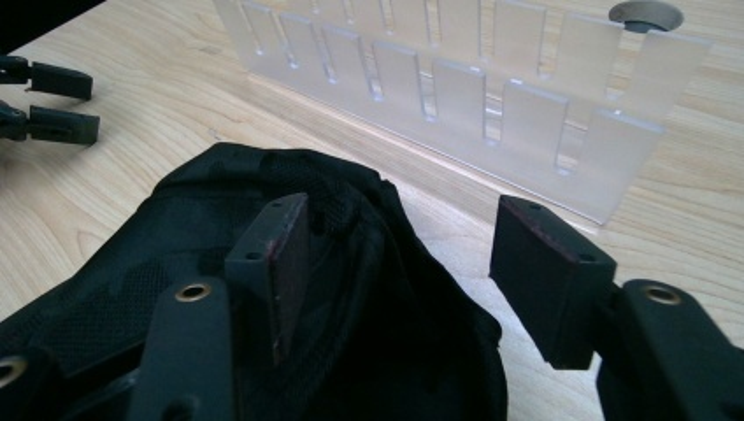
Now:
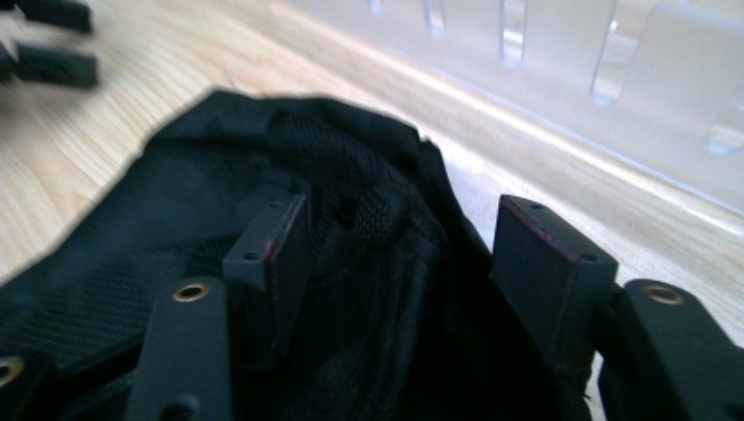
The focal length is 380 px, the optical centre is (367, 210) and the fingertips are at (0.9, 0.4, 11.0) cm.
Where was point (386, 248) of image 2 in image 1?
[345, 236]
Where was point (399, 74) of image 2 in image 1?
[353, 128]
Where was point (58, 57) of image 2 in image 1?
[66, 115]
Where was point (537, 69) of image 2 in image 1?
[448, 121]
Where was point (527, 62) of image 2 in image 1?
[441, 116]
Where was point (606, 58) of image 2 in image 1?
[487, 112]
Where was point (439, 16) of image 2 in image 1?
[378, 84]
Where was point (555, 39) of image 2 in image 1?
[455, 99]
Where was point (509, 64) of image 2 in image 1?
[430, 118]
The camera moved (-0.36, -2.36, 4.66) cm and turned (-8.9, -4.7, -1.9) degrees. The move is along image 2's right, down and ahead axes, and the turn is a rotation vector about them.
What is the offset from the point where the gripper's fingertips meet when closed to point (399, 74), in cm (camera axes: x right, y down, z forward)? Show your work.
In image 1: (353, 128)
Lens distortion: small
Without the rotation = (353, 128) rotated by (8.9, 4.7, 1.9) degrees = (388, 64)
Parallax in x = 388 − 399 = -11 px
Pixels from centre = 388 − 367 = 21 px
Depth = (focal length × move right − pixels from centre × move ahead) ÷ parallax = (380 × (-0.36) − 21 × 4.66) ÷ (-11) = (-136.8 − 97.86) ÷ (-11) = -234.66 ÷ (-11) = 21.3 cm
Right of the camera = (x − centre x) × depth ÷ focal length = (399 − 367) × 21.3 ÷ 380 = 1.8 cm
Down from the camera = (y − centre y) × depth ÷ focal length = (74 − 210) × 21.3 ÷ 380 = -7.6 cm
From the fingertips = (right, down, depth) − fingertips = (1.8, -7.6, 21.3) − (0.9, 0.4, 11.0) = (0.9, -8.0, 10.3) cm
Between the fingers? no
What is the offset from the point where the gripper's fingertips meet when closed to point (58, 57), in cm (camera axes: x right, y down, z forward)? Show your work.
In image 1: (66, 115)
Lens distortion: small
Without the rotation = (66, 115) rotated by (8.9, 4.7, 1.9) degrees = (104, 47)
Parallax in x = 104 − 58 = 46 px
Pixels from centre = 104 − 367 = -263 px
Depth = (focal length × move right − pixels from centre × move ahead) ÷ parallax = (380 × (-0.36) − (-263) × 4.66) ÷ 46 = (-136.8 − (-1225.58)) ÷ 46 = 1088.78 ÷ 46 = 23.7 cm
Right of the camera ≈ -19.5 cm
Down from the camera ≈ -9.7 cm
From the fingertips = (right, down, depth) − fingertips = (-19.5, -9.7, 23.7) − (0.9, 0.4, 11.0) = (-20.4, -10.1, 12.7) cm
Between the fingers? no
